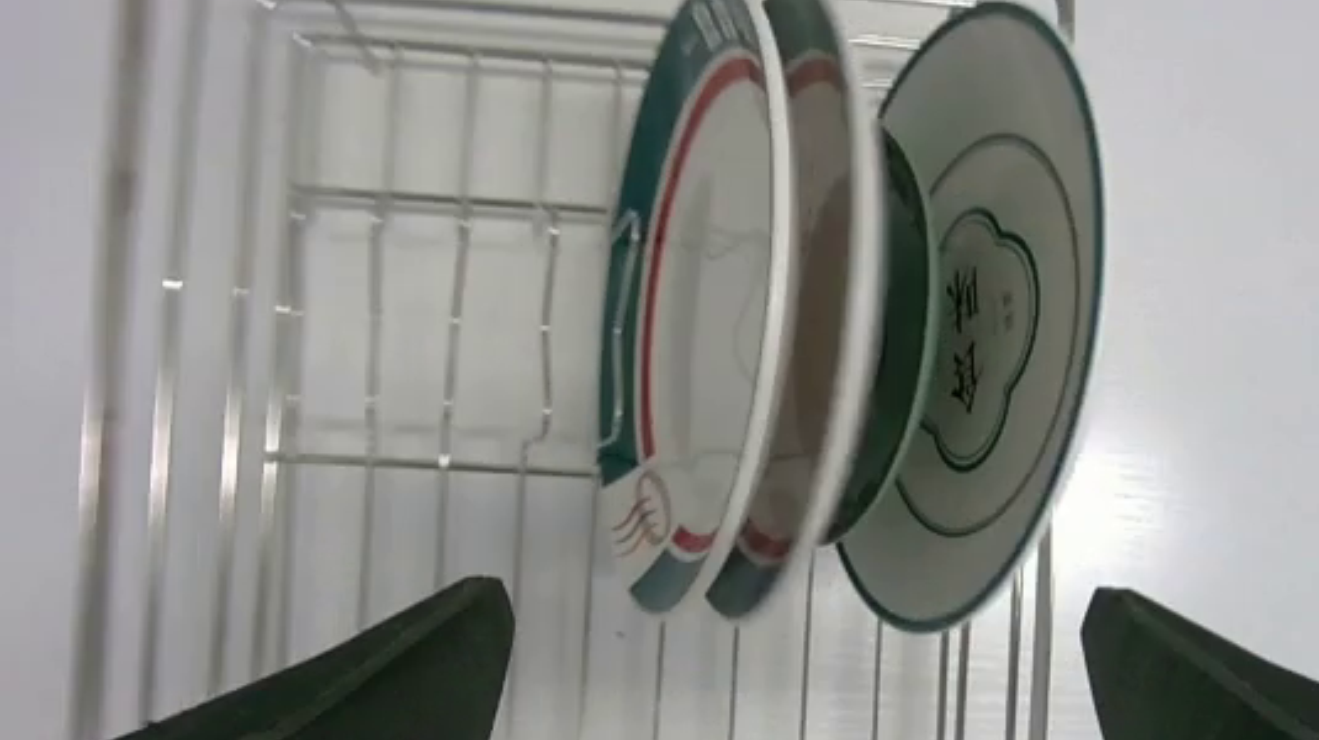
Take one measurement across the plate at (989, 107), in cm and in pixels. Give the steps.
True size ≈ 17.7 cm
Opposite edges: (952, 621), (1011, 5)
Apparent size = √((1011 − 952)² + (621 − 5)²) = 619 px
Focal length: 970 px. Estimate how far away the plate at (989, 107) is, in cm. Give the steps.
Distance = focal length × true size ÷ apparent size = 970 × 17.7 ÷ 619 = 27.7 cm
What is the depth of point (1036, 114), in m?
0.273
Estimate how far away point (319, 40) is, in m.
0.412
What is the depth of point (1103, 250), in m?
0.237
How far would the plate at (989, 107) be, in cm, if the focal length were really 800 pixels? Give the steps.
Distance = focal length × true size ÷ apparent size = 800 × 17.7 ÷ 619 = 22.9 cm
